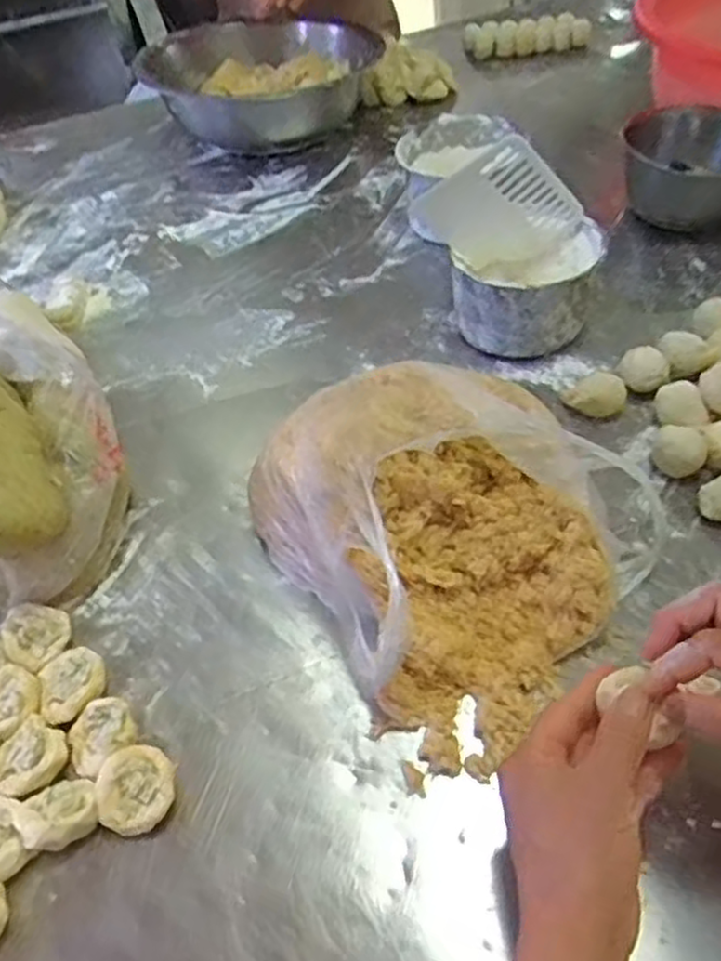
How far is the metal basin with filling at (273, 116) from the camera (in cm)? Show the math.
Endpoints: (133, 62), (381, 56)
True span ≈ 37.9 cm
Apparent span = √((381 − 133)² + (62 − 56)²) = 248 px
Focal length ≈ 730 px
Depth = focal length × true span ÷ apparent span = 730 × 37.9 ÷ 248 = 111.6 cm
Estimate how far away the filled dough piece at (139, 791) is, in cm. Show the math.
Endpoints: (135, 744), (135, 836)
True span ≈ 6.0 cm
Apparent span = 836 − 744 = 92 px
Depth = focal length × true span ÷ apparent span = 730 × 6.0 ÷ 92 = 47.6 cm
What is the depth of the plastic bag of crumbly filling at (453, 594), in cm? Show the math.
Endpoints: (293, 410), (594, 642)
True span ≈ 28.3 cm
Apparent span = √((594 − 293)² + (642 − 410)²) = 380 px
Depth = focal length × true span ÷ apparent span = 730 × 28.3 ÷ 380 = 54.4 cm
